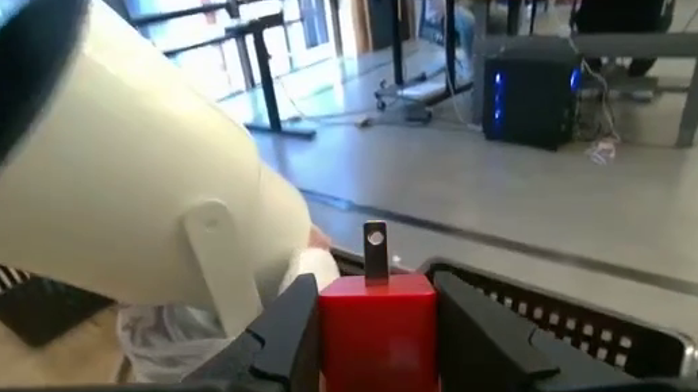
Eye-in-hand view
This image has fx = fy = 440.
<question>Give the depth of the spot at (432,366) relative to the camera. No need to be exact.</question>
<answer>0.1 m</answer>
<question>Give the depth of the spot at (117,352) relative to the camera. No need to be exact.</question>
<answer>0.3 m</answer>
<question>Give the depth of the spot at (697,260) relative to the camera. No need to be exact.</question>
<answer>1.5 m</answer>
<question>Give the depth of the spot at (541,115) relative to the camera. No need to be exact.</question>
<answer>2.4 m</answer>
